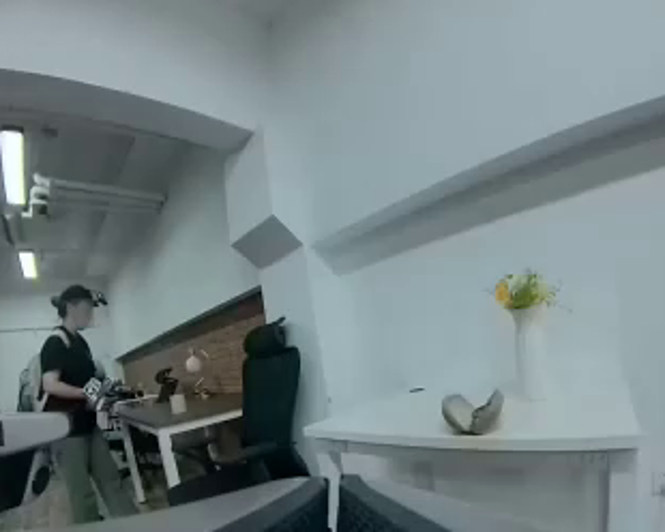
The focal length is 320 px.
depth of the spot at [586, 172]
3 feet
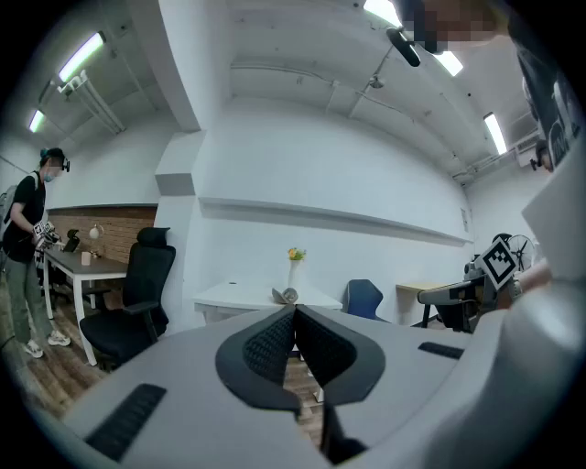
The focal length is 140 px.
depth of the spot at [368, 176]
Options: 5 feet | 3 feet | 7 feet
5 feet
